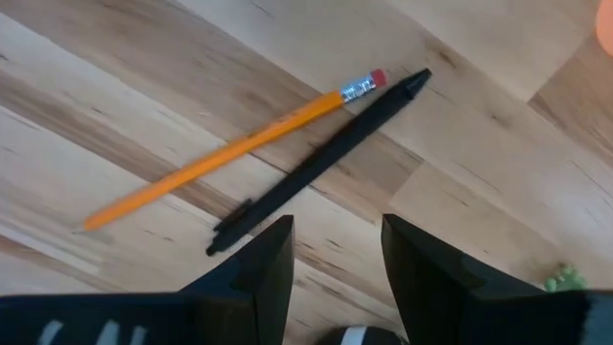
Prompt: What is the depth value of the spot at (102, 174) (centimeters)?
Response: 16.7 centimeters

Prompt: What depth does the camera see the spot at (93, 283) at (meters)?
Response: 0.205 meters

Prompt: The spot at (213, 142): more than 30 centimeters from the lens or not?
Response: no

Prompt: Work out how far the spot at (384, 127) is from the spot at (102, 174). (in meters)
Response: 0.148 meters

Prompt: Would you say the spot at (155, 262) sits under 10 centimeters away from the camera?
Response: no

